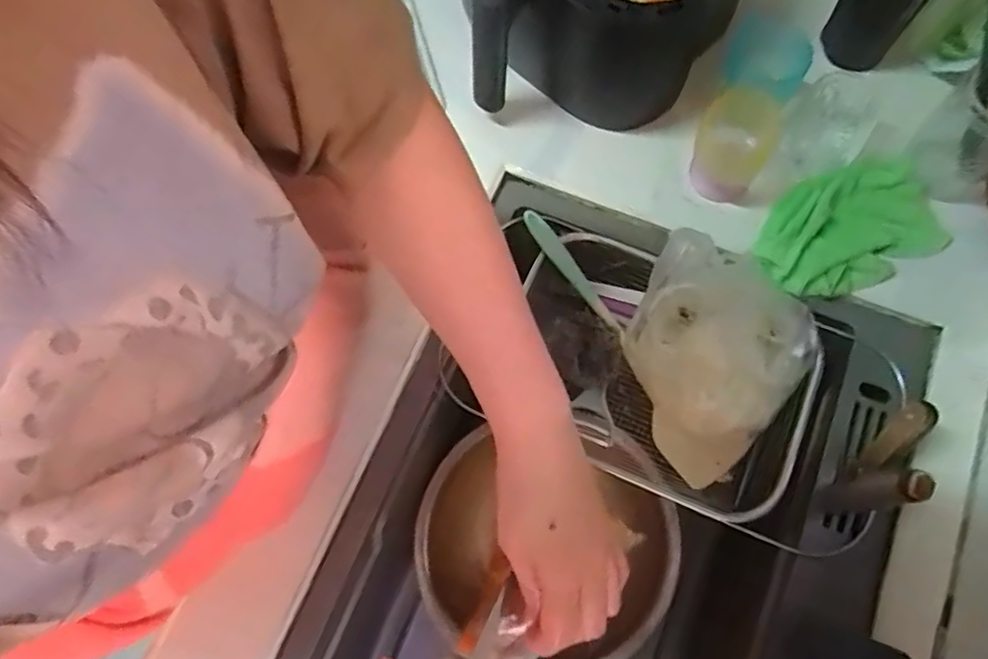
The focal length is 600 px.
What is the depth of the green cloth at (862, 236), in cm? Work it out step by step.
Edges: (764, 270), (925, 189)
Physical span ≈ 17.2 cm
Span in the image = √((925 − 764)² + (270 − 189)²) = 180 px
Distance = focal length × physical span / span in the image = 600 × 17.2 / 180 = 57.3 cm
